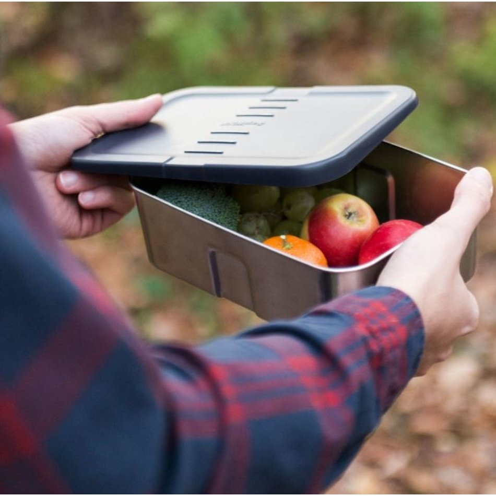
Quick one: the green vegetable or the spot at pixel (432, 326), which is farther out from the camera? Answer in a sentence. The farther one is the green vegetable.
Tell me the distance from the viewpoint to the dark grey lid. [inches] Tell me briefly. Roughly 31.7 inches from the viewpoint.
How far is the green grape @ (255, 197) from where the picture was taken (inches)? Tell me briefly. Depth: 33.5 inches.
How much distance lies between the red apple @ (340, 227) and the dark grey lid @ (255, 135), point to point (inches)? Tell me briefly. roughly 3.3 inches
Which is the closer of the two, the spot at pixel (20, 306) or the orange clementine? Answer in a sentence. The spot at pixel (20, 306) is closest.
